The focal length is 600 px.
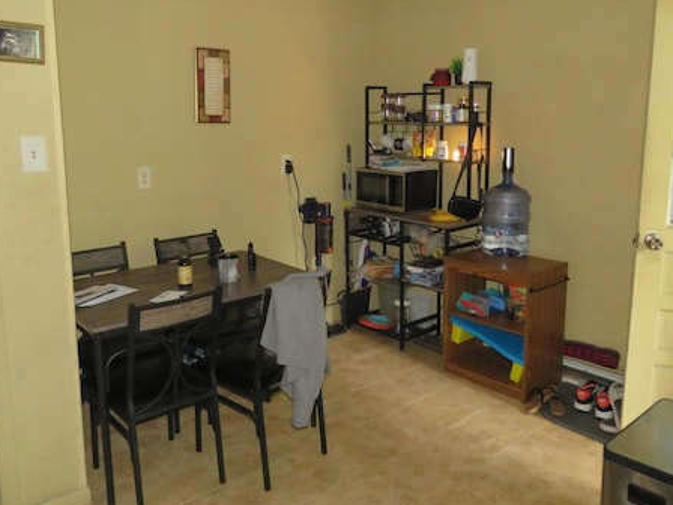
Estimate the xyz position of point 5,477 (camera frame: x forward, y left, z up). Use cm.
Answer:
(231, 124, -84)

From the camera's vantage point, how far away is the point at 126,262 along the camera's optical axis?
317 centimetres

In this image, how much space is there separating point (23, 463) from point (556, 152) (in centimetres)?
308

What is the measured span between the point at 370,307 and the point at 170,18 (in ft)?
8.16

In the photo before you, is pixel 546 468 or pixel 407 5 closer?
pixel 546 468

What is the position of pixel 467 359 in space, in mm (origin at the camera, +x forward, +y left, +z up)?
(3719, -803, -652)

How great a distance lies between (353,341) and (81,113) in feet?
7.43

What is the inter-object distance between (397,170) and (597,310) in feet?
4.82

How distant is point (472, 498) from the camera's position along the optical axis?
2.56 metres

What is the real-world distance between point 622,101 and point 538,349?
141cm

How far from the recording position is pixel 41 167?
221 centimetres

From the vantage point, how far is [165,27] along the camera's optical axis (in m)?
3.42

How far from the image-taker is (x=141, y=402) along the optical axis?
7.96ft

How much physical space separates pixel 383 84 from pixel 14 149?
2.91m

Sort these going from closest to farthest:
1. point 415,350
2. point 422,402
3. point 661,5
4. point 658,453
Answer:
point 658,453 → point 661,5 → point 422,402 → point 415,350

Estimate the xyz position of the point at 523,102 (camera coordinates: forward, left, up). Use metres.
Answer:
(3.63, -1.14, 0.91)

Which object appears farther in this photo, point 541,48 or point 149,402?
point 541,48

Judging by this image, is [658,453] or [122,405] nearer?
[658,453]

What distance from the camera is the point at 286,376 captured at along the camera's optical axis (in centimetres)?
263

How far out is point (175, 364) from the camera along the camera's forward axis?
8.00 feet

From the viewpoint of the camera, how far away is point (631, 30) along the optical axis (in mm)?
3096

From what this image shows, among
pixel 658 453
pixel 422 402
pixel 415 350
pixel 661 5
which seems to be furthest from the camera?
pixel 415 350

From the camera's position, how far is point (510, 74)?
12.0 ft
